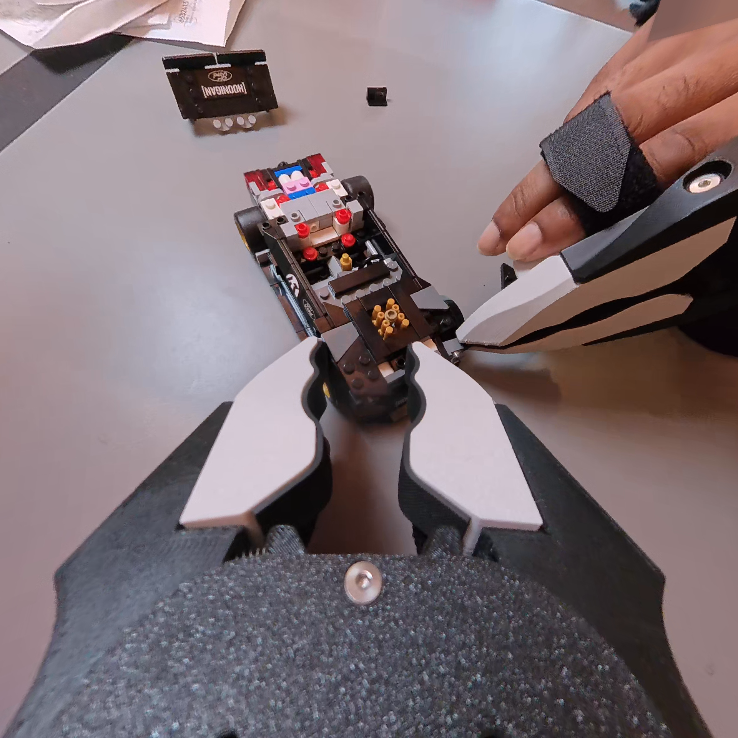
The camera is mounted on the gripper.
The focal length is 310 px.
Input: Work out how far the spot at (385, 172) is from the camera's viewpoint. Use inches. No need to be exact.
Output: about 9 inches
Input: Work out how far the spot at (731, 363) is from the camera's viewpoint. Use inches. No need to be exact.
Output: about 8 inches
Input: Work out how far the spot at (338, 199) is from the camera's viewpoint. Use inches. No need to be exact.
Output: about 7 inches
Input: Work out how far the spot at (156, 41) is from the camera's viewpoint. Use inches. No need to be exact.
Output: about 10 inches
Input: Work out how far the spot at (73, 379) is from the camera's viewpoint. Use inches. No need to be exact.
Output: about 6 inches
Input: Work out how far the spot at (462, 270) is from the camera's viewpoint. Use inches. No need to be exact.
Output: about 8 inches
